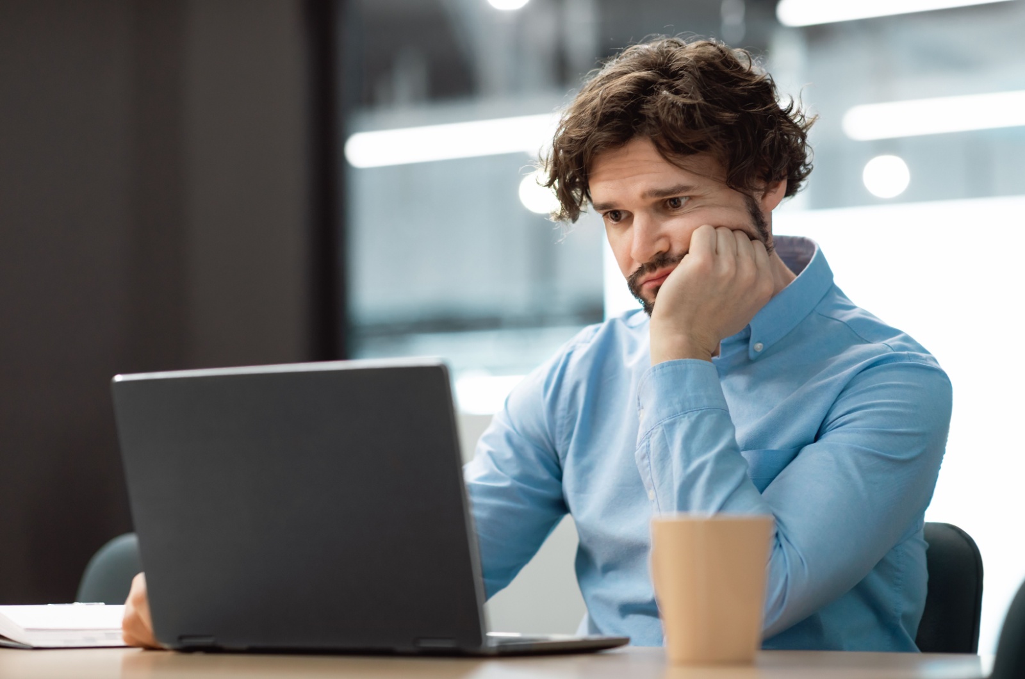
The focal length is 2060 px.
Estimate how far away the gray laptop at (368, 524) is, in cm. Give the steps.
Opposite edges: (160, 640), (628, 640)
Physical size ≈ 34.6 cm
Apparent size = 628 − 160 = 468 px
Depth = focal length × physical size ÷ apparent size = 2060 × 34.6 ÷ 468 = 152.3 cm
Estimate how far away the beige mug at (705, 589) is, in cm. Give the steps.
Opposite edges: (711, 516), (711, 663)
Physical size ≈ 9.7 cm
Apparent size = 663 − 516 = 147 px
Depth = focal length × physical size ÷ apparent size = 2060 × 9.7 ÷ 147 = 135.9 cm
